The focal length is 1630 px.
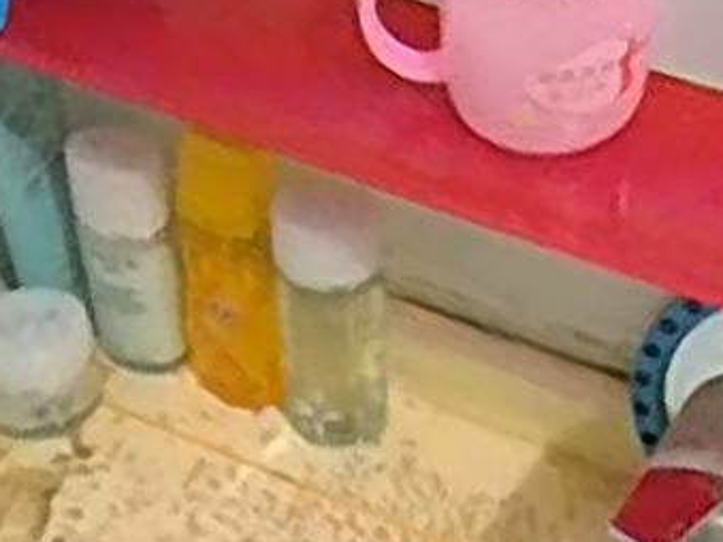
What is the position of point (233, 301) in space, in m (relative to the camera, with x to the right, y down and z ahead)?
(-0.064, 0.015, 0.805)

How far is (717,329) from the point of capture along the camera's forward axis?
76.9cm

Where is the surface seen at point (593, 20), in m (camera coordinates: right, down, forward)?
(0.079, -0.085, 0.557)

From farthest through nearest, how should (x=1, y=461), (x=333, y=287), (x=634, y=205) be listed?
(x=1, y=461) > (x=333, y=287) > (x=634, y=205)

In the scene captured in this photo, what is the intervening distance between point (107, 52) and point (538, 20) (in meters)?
0.212

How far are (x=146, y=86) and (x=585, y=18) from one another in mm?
211

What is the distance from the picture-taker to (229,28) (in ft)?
2.264

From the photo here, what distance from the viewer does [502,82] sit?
57.1cm

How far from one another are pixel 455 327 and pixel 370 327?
8.1 centimetres

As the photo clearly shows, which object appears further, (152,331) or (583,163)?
(152,331)

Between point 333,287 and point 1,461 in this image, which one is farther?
point 1,461

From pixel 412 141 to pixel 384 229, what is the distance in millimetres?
93

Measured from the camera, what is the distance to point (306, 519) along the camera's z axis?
78.0 centimetres

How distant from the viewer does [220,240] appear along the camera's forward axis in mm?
776

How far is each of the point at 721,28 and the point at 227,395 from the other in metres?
0.338

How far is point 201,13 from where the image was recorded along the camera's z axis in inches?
27.15

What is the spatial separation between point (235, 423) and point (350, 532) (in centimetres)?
9.0

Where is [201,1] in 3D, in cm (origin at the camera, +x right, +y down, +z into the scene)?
(-6.8, -11.4, 68.9)

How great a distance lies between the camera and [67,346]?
80.4 cm

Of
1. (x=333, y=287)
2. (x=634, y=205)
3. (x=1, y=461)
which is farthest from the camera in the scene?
(x=1, y=461)

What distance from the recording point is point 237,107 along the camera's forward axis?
686 millimetres

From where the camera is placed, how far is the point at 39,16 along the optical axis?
67.5cm
